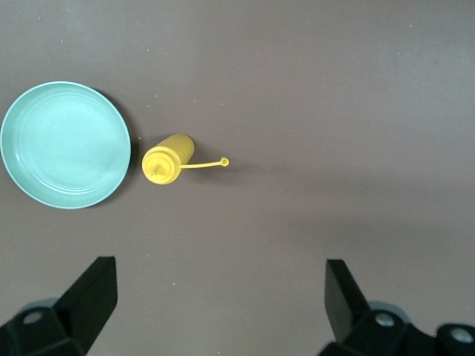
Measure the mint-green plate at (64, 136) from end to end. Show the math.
Real size ≈ 19.8 cm
Edge pixels: (18, 98), (112, 192)
Apparent size = √((112 − 18)² + (192 − 98)²) = 133 px
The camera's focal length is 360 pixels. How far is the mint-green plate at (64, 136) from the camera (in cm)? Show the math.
Depth = focal length × real size ÷ apparent size = 360 × 19.8 ÷ 133 = 53.6 cm
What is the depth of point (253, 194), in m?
0.584
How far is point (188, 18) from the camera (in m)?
0.542
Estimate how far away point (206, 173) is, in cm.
57.8
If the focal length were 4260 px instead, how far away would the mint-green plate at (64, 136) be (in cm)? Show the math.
Depth = focal length × real size ÷ apparent size = 4260 × 19.8 ÷ 133 = 634.2 cm
